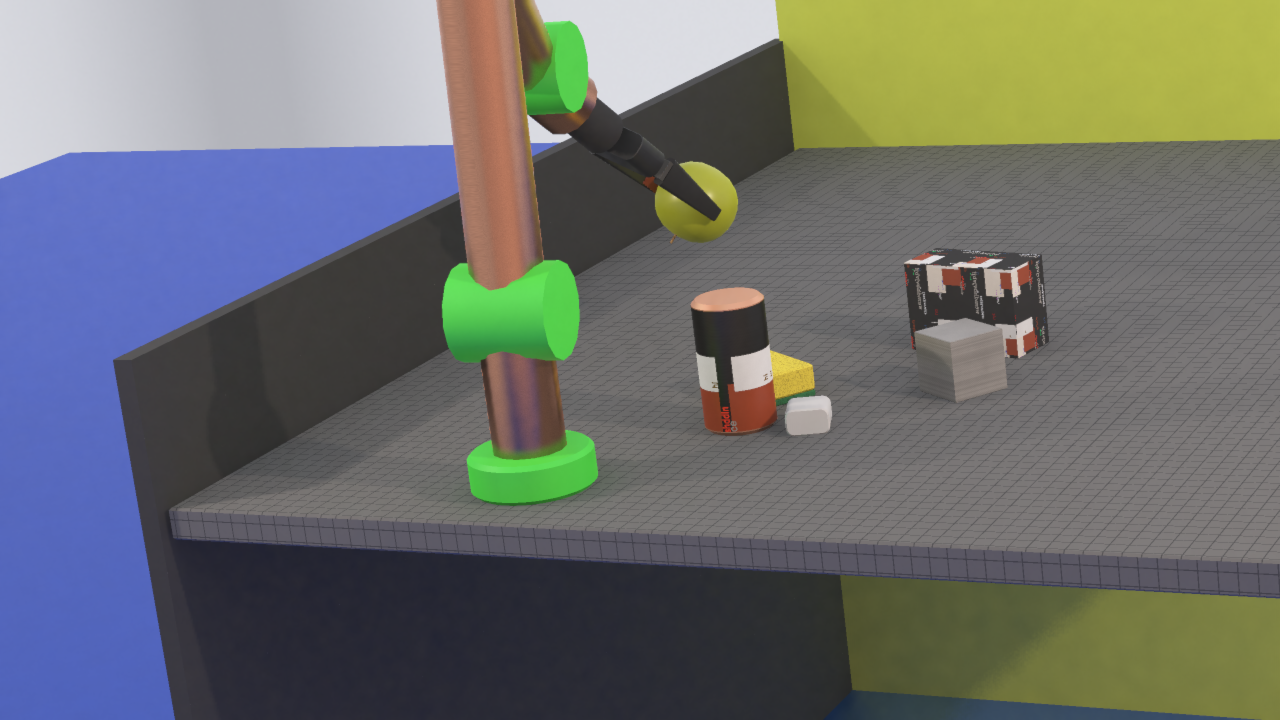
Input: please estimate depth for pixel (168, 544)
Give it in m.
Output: 2.65 m
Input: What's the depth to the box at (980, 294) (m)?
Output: 2.79 m
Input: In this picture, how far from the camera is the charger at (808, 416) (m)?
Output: 2.62 m
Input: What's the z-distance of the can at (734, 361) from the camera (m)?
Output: 2.63 m
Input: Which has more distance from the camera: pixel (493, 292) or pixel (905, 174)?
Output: Pixel (905, 174)
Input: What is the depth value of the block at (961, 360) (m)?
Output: 2.66 m
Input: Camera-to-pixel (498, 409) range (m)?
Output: 2.54 m
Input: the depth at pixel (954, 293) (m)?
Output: 2.81 m
